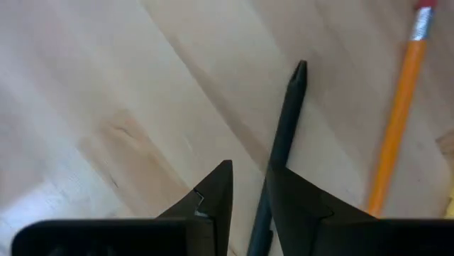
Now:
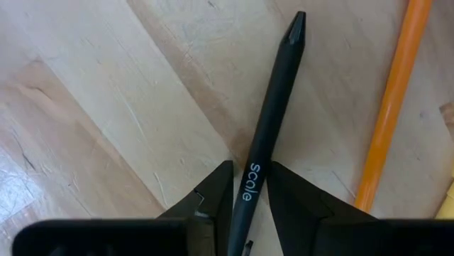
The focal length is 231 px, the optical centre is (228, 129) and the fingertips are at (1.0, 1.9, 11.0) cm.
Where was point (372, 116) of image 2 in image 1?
[377, 146]
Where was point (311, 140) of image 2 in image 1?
[325, 163]
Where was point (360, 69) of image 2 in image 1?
[365, 109]
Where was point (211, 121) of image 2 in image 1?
[248, 151]
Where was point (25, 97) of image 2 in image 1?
[113, 136]
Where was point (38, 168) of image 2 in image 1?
[120, 186]
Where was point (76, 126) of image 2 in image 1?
[148, 156]
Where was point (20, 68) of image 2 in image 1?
[111, 116]
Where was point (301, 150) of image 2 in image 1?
[317, 171]
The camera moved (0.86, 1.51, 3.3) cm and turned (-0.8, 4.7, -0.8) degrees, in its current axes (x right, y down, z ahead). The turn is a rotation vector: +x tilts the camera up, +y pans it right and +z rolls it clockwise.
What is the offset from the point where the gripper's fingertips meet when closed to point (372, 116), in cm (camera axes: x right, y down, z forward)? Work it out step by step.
Match in image 1: (377, 146)
Lens distortion: small
Without the rotation = (377, 146) rotated by (0.8, -4.7, 0.8) degrees = (351, 144)
Disparity in y = 144 - 116 = 28 px
Pixels from centre = 144 - 129 = 15 px
Depth = (focal length * move down - pixels from centre * move ahead) / disparity = (231 * 1.51 - 15 * 3.3) / 28 = (348.81 - 49.5) / 28 = 299.31 / 28 = 10.7 cm
Right of the camera = (x - centre x) * depth / focal length = (372 - 228) * 10.7 / 231 = 6.7 cm
Down from the camera = (y - centre y) * depth / focal length = (116 - 129) * 10.7 / 231 = -0.6 cm
Offset = (right, down, depth) - fingertips = (6.7, -0.6, 10.7) - (1.0, 1.9, 11.0) = (5.7, -2.5, -0.3) cm
If I closed now, would that point be between the fingertips? no
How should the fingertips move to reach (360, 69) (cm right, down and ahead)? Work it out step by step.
Match in image 1: (365, 109)
Lens distortion: small
Without the rotation = (365, 109) rotated by (0.8, -4.7, 0.8) degrees = (341, 108)
Disparity in y = 108 - 69 = 39 px
Pixels from centre = 108 - 129 = -21 px
Depth = (focal length * move down - pixels from centre * move ahead) / disparity = (231 * 1.51 - (-21) * 3.3) / 39 = (348.81 - (-69.3)) / 39 = 418.11 / 39 = 10.7 cm
Right of the camera = (x - centre x) * depth / focal length = (360 - 228) * 10.7 / 231 = 6.1 cm
Down from the camera = (y - centre y) * depth / focal length = (69 - 129) * 10.7 / 231 = -2.8 cm
Offset = (right, down, depth) - fingertips = (6.1, -2.8, 10.7) - (1.0, 1.9, 11.0) = (5.1, -4.7, -0.3) cm
If I closed now, would that point be between the fingertips? no
